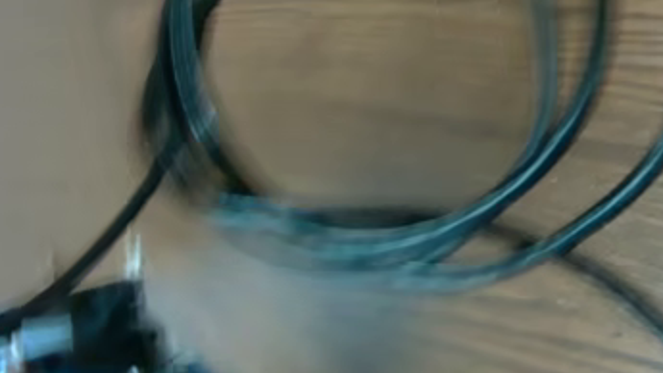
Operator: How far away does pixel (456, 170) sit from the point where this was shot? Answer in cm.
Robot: 35.9
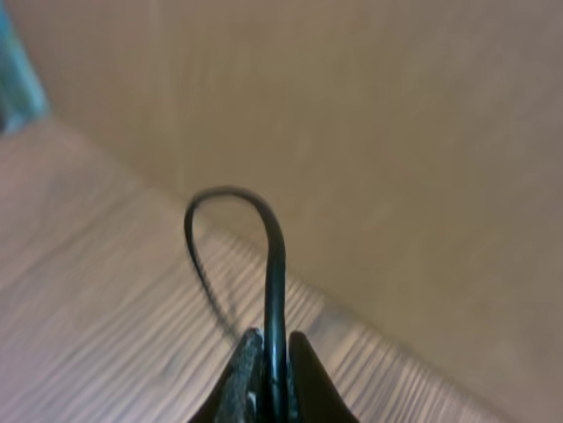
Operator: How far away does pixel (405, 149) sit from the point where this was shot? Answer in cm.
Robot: 18.0
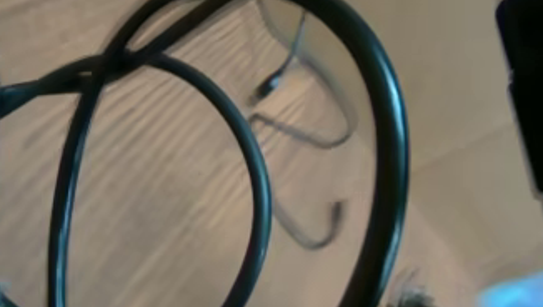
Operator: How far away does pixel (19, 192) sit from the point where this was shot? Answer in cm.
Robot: 31.6
